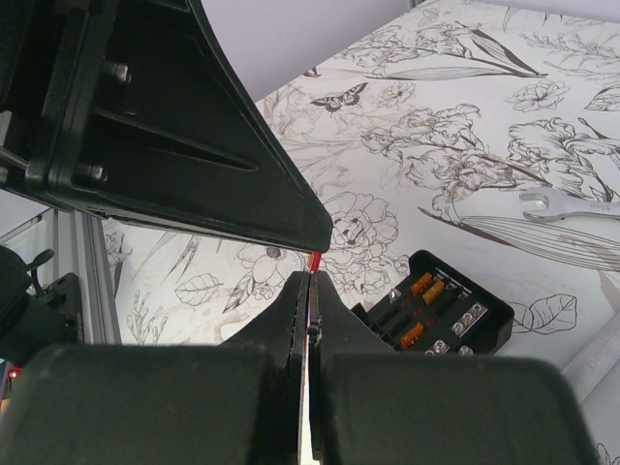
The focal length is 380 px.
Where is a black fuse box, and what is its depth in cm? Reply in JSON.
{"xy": [438, 314], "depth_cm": 28.0}
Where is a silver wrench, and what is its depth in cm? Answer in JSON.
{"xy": [560, 205], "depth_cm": 32.8}
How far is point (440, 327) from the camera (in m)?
0.273
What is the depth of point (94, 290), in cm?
47.0
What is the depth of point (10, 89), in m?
0.091
